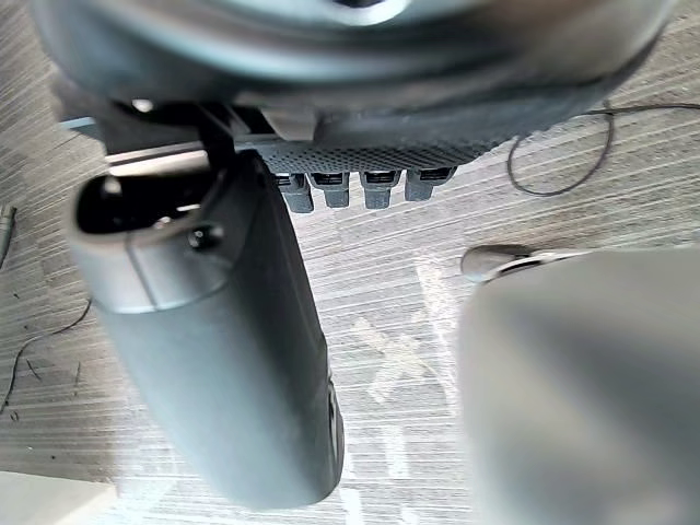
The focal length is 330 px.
3D distance between the spot at x=358, y=241 and the spot at x=248, y=143 (mm): 577
deeper of the spot at x=248, y=143 and the spot at x=27, y=151: spot at x=27, y=151
the spot at x=253, y=489 distance from viewpoint (mm): 68
the spot at x=237, y=485 distance from lens (mm): 67
range the spot at x=340, y=340 to the spot at x=27, y=151 (mm): 1076
camera-to-spot at x=340, y=340 distance (mm): 679
distant one of the spot at x=282, y=362, the spot at x=358, y=241: spot at x=358, y=241
distance between the spot at x=237, y=485 and the spot at x=282, y=362 (mm): 29
